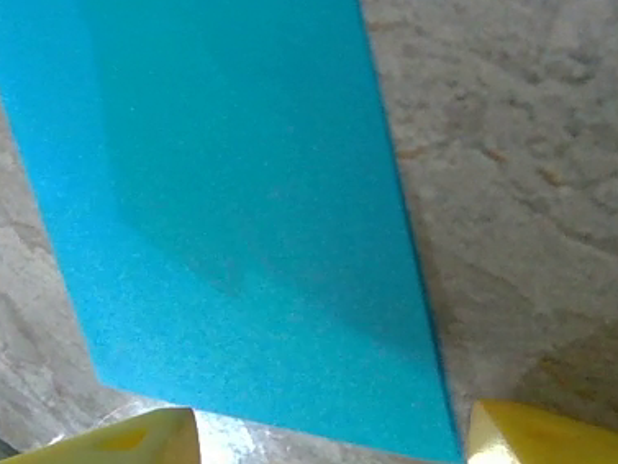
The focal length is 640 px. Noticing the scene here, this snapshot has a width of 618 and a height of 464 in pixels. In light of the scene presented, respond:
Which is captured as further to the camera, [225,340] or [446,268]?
[225,340]

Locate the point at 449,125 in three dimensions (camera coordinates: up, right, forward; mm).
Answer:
(13, 17, 77)

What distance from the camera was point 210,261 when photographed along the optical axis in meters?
0.12

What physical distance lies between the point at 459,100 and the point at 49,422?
8.21 inches

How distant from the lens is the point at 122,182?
131mm

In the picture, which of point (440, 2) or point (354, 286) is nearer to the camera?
point (440, 2)

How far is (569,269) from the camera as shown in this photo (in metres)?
0.08

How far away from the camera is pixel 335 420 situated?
12.0 centimetres

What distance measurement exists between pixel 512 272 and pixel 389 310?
23 mm

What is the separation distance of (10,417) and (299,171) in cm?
22.0

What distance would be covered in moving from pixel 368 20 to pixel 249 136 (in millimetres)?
30

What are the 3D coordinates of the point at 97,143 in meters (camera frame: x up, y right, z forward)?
(0.018, -0.043, 0.130)

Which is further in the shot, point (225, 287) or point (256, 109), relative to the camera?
point (225, 287)

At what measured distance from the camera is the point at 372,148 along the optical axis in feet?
0.28

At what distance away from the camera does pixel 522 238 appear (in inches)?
3.07

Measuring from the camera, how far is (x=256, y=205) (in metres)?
0.11

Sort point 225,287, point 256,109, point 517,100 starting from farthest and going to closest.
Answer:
1. point 225,287
2. point 256,109
3. point 517,100

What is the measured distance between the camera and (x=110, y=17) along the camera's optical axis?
11.0 centimetres

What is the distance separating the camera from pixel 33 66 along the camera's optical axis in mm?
134

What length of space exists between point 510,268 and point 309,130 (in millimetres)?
34

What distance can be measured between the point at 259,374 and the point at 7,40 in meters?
0.09

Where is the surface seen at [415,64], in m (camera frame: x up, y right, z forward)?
(0.020, 0.013, 0.077)

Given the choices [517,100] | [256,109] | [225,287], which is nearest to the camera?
[517,100]
